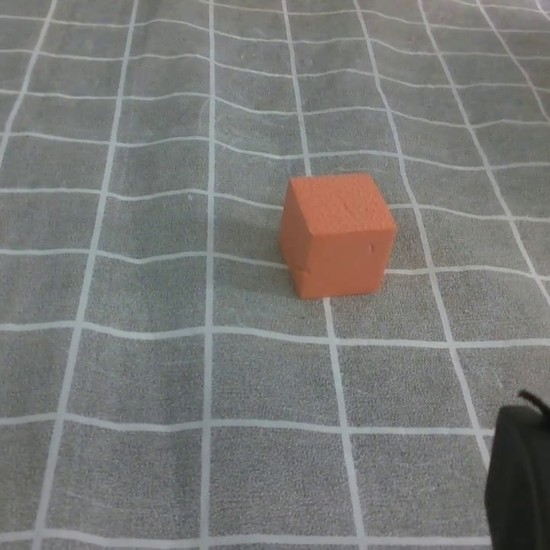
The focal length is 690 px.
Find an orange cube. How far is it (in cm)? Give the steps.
Position in the image: (338, 232)
Endpoints: (333, 175), (342, 295)
Size in pixels = √((342 - 333)² + (295 - 175)²) = 120 px
Physical size ≈ 4.9 cm
Distance = focal length · physical size / size in pixels = 690 · 4.9 / 120 = 28.2 cm
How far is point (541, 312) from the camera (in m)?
0.29
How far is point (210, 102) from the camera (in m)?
0.37
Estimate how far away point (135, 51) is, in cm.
40.2
